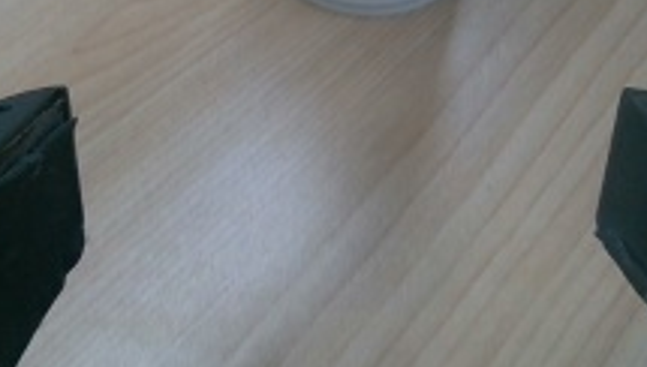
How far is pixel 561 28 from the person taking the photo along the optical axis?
210mm

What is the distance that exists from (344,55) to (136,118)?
6.8 centimetres

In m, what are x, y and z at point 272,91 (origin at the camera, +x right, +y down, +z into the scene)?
(-0.016, -0.029, 0.201)

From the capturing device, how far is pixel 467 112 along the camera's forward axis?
198mm

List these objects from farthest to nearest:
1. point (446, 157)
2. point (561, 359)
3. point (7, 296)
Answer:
point (446, 157), point (561, 359), point (7, 296)

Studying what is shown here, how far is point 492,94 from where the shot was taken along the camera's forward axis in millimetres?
201

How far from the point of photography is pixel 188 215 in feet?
0.609

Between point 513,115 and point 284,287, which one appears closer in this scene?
point 284,287

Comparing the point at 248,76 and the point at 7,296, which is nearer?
the point at 7,296

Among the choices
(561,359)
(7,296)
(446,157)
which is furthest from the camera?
(446,157)

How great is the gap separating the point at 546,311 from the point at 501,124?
55mm

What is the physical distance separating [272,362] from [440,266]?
0.051m

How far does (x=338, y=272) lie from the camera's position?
0.179 metres

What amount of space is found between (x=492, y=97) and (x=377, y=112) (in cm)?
3.6

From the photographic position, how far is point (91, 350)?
171mm

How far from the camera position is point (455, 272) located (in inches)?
7.07

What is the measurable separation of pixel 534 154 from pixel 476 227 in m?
0.029

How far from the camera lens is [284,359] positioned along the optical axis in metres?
0.171

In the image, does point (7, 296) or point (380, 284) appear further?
point (380, 284)

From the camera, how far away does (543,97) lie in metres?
0.200

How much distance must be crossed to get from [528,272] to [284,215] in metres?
0.068

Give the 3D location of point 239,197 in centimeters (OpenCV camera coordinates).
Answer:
(-2.4, 0.4, 18.7)

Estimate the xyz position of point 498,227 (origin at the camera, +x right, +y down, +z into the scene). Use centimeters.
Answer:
(4.8, 1.2, 18.4)
